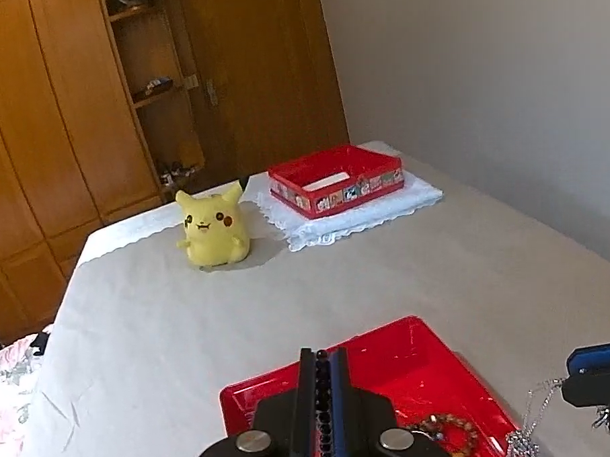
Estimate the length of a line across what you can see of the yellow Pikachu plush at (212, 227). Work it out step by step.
True size: about 14.6 cm
Endpoints: (207, 192), (218, 267)
Size in pixels = sqrt((218 - 207)^2 + (267 - 192)^2) = 76 px
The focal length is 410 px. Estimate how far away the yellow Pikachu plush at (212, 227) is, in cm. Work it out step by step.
Distance = focal length * true size / size in pixels = 410 * 14.6 / 76 = 78.8 cm
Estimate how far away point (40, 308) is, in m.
2.077
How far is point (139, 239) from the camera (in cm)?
101.5
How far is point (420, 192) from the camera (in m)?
0.871
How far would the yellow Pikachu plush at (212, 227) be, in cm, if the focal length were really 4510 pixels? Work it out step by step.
Distance = focal length * true size / size in pixels = 4510 * 14.6 / 76 = 866.4 cm
